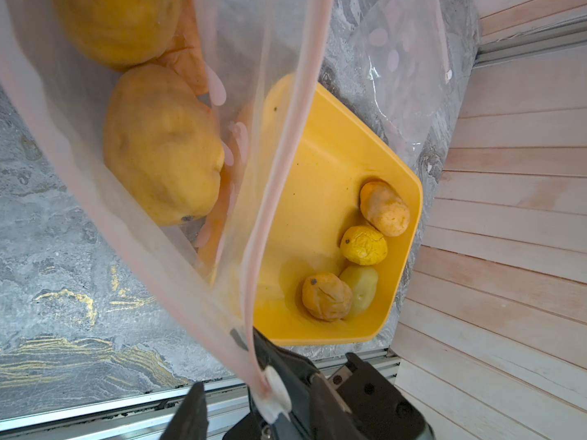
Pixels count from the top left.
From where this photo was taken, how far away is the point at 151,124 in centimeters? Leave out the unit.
14.4
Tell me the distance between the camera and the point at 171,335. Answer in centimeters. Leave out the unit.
28.0
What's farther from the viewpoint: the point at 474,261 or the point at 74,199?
point at 474,261
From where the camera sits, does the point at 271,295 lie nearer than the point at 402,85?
yes
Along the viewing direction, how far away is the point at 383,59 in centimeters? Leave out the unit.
45.1
